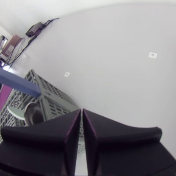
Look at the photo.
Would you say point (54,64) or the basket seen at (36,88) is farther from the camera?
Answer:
It would be point (54,64).
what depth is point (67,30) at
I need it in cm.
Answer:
Depth: 47.8cm.
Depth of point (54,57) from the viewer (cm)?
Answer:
It's about 40.8cm away.
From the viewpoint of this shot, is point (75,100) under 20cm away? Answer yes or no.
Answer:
No
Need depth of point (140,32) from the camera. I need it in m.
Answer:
I'd say 0.248m.
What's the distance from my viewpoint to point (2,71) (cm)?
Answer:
Roughly 12.8cm.
